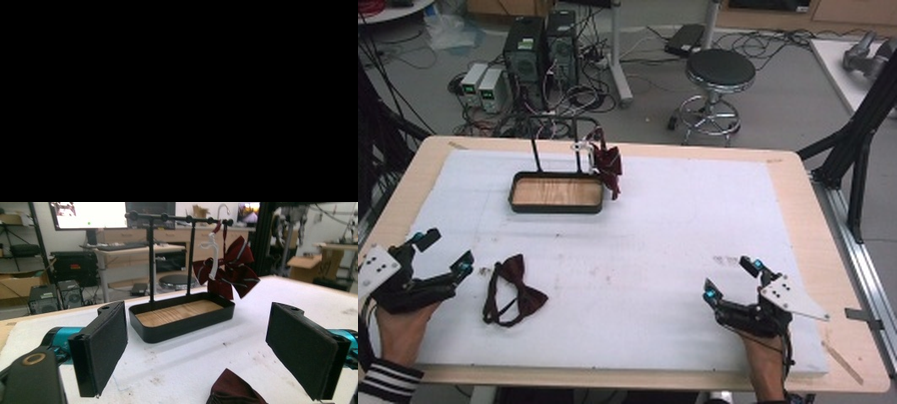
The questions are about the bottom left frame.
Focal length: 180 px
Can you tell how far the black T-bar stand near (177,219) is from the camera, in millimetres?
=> 328 millimetres
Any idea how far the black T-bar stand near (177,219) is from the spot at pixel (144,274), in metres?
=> 1.829 metres
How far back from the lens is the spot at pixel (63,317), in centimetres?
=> 37.9 centimetres
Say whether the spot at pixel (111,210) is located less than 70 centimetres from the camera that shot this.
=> no
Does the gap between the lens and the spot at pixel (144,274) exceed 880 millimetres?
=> yes
